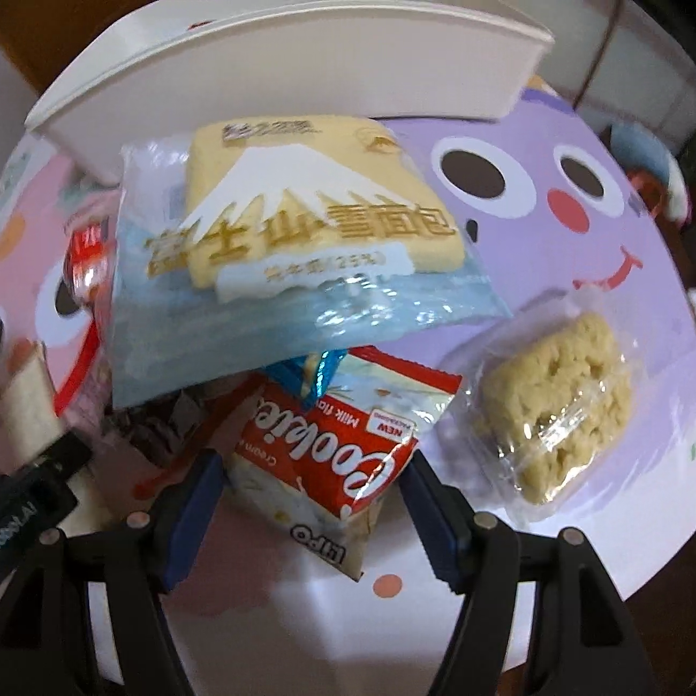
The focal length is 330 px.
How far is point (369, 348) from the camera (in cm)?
11.1
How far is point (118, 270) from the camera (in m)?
0.095
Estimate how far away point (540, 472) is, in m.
0.087
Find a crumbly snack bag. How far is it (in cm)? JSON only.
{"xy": [316, 472], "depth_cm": 9.8}
